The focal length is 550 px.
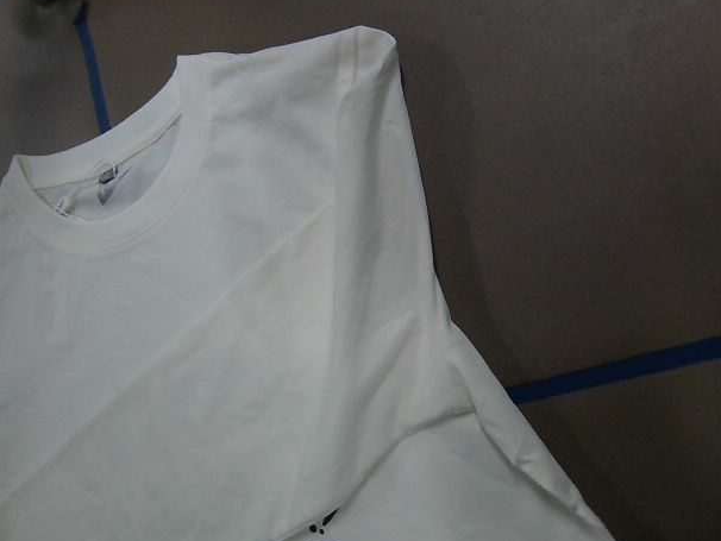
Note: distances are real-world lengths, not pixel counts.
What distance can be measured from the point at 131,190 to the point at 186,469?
19.5cm

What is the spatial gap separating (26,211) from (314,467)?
1.008 feet

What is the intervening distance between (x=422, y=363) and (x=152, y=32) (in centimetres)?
29.9

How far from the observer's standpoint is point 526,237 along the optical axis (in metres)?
0.288

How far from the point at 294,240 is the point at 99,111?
0.637 ft

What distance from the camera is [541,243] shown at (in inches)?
11.21

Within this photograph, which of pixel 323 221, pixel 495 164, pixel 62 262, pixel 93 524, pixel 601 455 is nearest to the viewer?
pixel 601 455

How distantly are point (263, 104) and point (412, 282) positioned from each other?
15.2 cm

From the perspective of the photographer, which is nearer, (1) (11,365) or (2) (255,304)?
(2) (255,304)

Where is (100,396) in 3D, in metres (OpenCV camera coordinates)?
(-0.184, 0.089, 0.390)

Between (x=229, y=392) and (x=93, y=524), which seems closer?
(x=229, y=392)

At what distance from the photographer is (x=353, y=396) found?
307 mm

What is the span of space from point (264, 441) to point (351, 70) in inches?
9.09

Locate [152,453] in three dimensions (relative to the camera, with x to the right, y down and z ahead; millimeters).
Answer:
(-139, 123, 369)

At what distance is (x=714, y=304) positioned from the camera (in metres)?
0.254

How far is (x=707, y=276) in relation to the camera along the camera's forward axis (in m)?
0.256

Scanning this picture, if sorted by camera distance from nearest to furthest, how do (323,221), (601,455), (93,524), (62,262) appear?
(601,455), (323,221), (93,524), (62,262)

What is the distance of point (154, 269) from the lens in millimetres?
380

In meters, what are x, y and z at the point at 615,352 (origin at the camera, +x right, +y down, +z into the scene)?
(0.125, 0.040, 0.269)

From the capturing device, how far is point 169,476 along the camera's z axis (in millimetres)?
363

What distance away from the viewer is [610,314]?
0.271 metres

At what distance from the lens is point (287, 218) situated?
343 mm

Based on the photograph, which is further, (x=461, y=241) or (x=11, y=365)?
(x=11, y=365)
